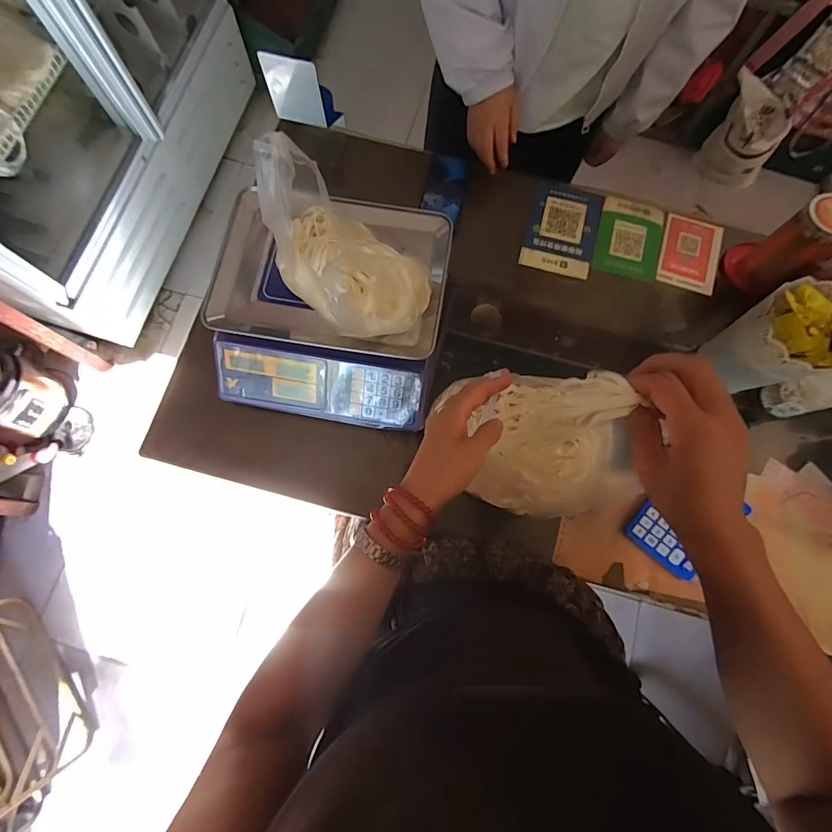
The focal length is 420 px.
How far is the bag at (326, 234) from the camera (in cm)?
49.8
